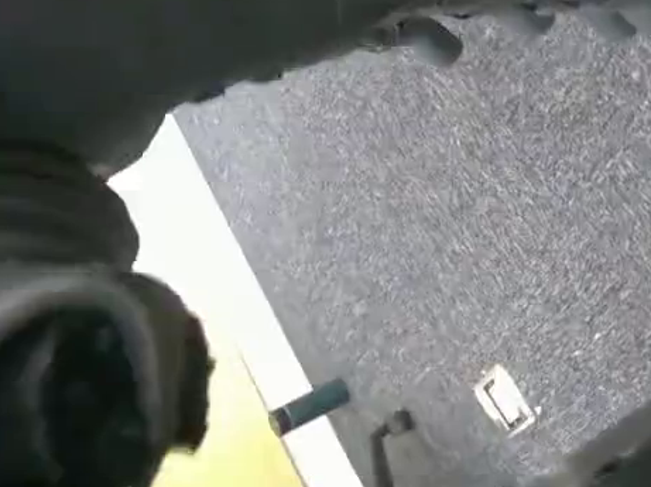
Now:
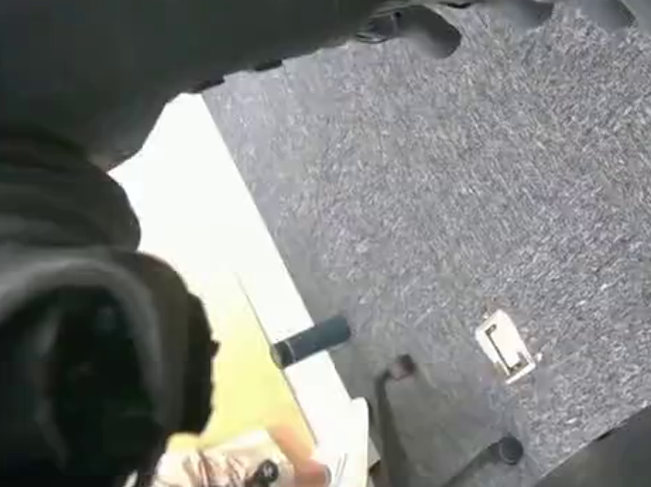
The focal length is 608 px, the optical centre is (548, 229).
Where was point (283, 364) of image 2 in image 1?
[281, 431]
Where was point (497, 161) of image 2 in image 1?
[488, 218]
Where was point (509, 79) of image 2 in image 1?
[495, 139]
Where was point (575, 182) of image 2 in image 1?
[564, 235]
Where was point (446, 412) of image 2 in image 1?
[448, 473]
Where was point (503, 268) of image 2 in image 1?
[498, 323]
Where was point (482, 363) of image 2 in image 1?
[482, 420]
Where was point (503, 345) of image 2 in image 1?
[502, 400]
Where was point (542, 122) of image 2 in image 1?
[529, 178]
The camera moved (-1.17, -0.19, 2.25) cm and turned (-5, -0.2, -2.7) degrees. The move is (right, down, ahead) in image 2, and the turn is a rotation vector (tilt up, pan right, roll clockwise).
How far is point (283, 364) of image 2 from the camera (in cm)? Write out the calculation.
Match in image 1: (281, 431)
Lens distortion: small
Without the rotation = (281, 431) rotated by (5, 0.2, 2.7) degrees = (282, 361)
Disparity in y = 361 - 364 = -3 px, too small to triangulate
Estimated depth ~ 152.6 cm
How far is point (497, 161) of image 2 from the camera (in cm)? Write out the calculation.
Match in image 1: (488, 218)
Lens distortion: small
Without the rotation = (488, 218) rotated by (5, 0.2, 2.7) degrees = (492, 162)
Disparity in x = 492 - 497 = -5 px, too small to triangulate
Estimated depth ~ 97.2 cm
